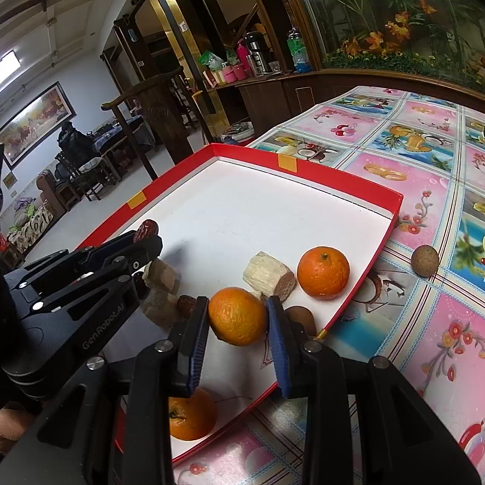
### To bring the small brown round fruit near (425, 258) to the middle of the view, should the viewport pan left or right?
right

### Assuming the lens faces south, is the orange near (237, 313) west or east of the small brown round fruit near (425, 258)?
east

